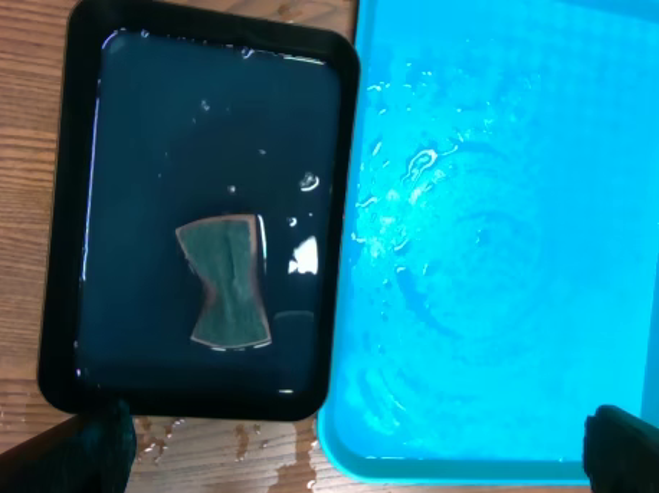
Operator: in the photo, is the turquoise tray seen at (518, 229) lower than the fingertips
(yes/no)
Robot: no
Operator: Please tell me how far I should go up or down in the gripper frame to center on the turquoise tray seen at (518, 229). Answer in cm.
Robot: down 7.5 centimetres
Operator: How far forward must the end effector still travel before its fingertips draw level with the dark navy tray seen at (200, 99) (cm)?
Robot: 28.1 centimetres
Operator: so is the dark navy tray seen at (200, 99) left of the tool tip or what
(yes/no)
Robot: yes
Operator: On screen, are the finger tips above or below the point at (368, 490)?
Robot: above
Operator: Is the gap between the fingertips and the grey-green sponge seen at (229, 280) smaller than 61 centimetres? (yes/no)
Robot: yes
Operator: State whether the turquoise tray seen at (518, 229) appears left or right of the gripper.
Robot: right
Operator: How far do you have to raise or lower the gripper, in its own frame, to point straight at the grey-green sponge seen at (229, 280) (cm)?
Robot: down 8.3 centimetres
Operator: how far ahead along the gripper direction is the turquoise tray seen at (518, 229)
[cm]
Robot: 28.8 centimetres
